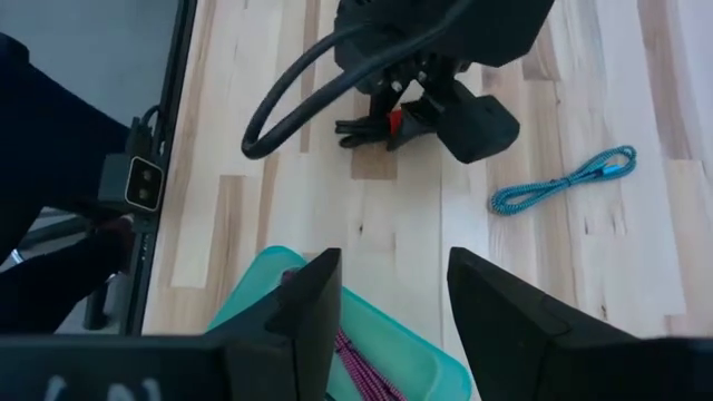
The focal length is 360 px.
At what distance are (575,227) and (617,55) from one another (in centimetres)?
20.1

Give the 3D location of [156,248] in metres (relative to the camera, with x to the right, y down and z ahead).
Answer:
(-0.200, 0.047, 0.350)

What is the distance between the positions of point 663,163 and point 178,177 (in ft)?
1.60

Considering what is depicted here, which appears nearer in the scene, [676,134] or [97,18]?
[676,134]

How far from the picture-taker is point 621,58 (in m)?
0.38

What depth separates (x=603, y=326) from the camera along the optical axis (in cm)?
6.1

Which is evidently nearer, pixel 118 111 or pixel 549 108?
pixel 549 108

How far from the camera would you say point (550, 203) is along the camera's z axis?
1.147 feet

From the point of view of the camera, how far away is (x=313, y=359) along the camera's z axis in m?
0.07

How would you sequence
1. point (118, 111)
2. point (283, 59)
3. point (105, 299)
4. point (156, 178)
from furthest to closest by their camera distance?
point (118, 111) → point (105, 299) → point (283, 59) → point (156, 178)

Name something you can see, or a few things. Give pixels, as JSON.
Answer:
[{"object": "maroon-pink cable", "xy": [365, 373]}]

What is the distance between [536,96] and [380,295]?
262 mm

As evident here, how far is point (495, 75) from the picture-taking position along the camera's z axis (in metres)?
0.38

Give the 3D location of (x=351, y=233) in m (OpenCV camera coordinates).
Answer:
(-0.009, 0.031, 0.348)

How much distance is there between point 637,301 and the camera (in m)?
0.33

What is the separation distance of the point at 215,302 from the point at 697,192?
47.9cm

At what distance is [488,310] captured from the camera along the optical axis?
0.08 meters

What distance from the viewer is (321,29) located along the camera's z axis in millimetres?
401
